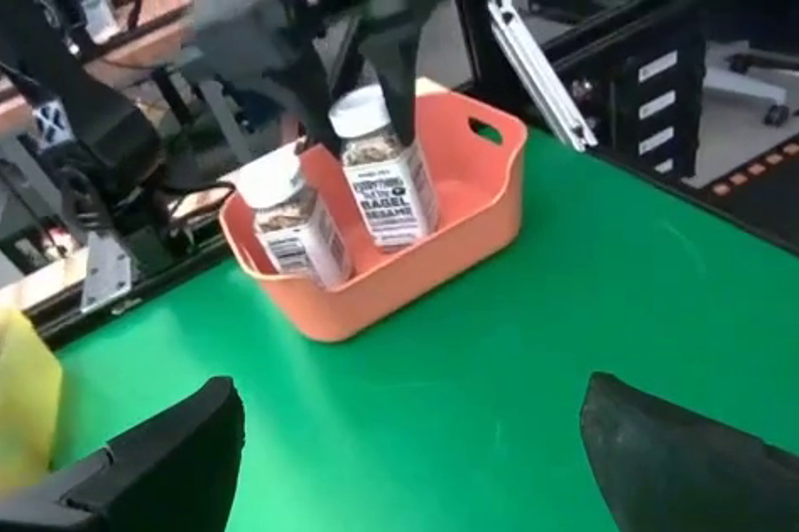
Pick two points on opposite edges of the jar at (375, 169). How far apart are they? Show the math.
Physical size ≈ 5.1 cm
Edges: (347, 181), (421, 151)
Size in the image = sqrt((421 - 347)^2 + (181 - 151)^2) = 80 px
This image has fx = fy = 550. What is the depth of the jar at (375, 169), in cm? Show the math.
Distance = focal length * physical size / size in the image = 550 * 5.1 / 80 = 35.1 cm
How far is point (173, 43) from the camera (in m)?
1.481
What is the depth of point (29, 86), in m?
0.405
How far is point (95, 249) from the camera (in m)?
0.568
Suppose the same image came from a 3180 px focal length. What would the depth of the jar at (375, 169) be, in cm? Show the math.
Distance = focal length * physical size / size in the image = 3180 * 5.1 / 80 = 202.7 cm
